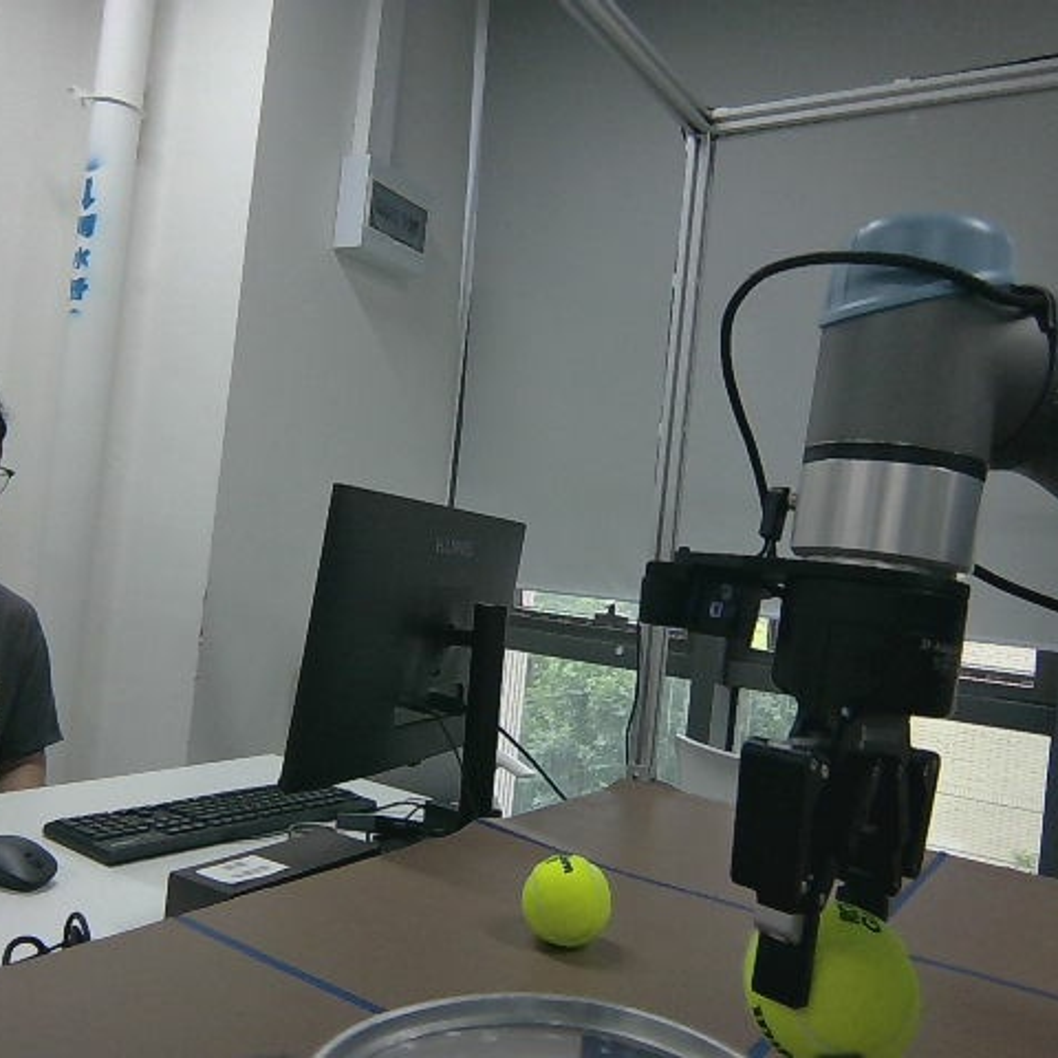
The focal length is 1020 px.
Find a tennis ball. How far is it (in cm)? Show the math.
Location: (563, 891)
Edges: (567, 854), (567, 946)
Span in pixels = 946 − 854 = 92 px
Physical span ≈ 6.6 cm
Depth = focal length × physical span / span in pixels = 1020 × 6.6 / 92 = 73.2 cm
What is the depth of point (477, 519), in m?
1.31
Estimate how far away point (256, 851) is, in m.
1.03
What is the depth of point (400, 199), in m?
2.68
